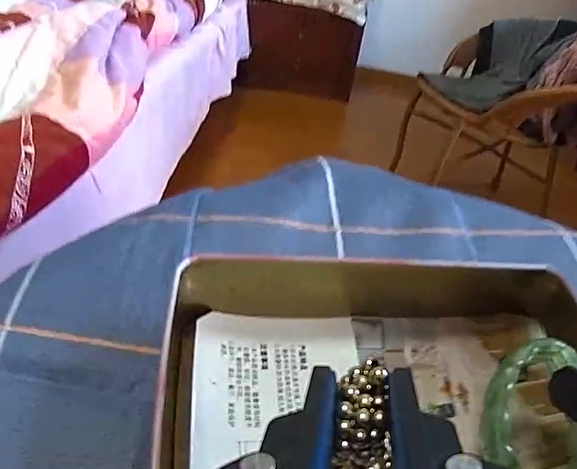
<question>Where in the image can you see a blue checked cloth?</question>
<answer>(x=34, y=354)</answer>
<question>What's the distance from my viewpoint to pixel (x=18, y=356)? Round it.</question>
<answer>About 18 centimetres</answer>
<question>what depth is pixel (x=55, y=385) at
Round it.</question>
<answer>About 17 centimetres</answer>
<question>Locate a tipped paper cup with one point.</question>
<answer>I don't see a tipped paper cup.</answer>
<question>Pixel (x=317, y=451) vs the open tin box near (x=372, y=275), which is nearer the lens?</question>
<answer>Pixel (x=317, y=451)</answer>
